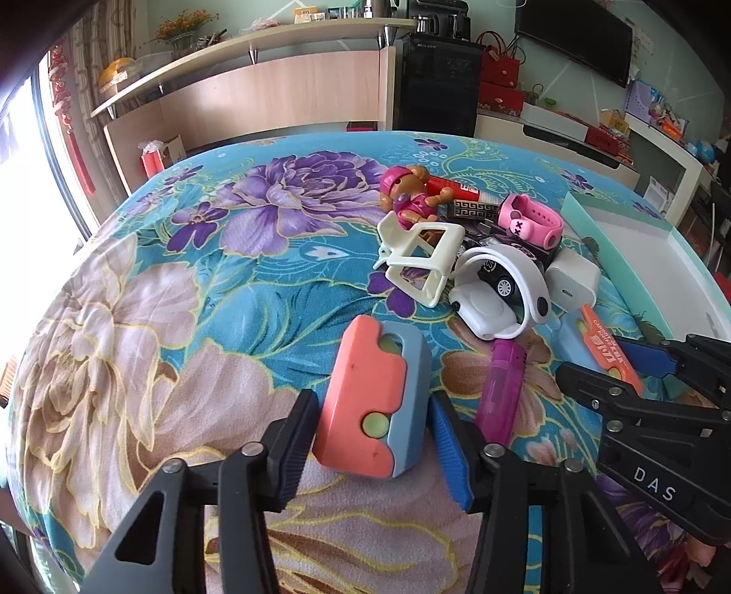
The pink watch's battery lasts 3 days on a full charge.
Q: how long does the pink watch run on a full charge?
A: It runs for 3 days on a full charge.
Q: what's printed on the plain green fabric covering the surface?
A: The fabric isn't plain green, it's mostly blue with big purple and beige flowers.
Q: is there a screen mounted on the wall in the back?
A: Yes, there's a dark screen on the wall at the upper right.
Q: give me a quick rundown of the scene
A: A black gripper is positioned around a coral-and-blue plastic item on a surface covered with flowery blue fabric. Behind it is a pile of small things, including a toy figure, a pink watch and a white watch, with an open box to the right. A curved wooden counter and a wall-mounted screen are in the background.
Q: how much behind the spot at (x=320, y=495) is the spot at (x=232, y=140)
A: It's 1112 mm deeper.
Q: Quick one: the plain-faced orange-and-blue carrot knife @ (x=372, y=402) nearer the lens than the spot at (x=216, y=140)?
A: Yes
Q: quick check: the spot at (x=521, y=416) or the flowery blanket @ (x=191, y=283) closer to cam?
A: the spot at (x=521, y=416)
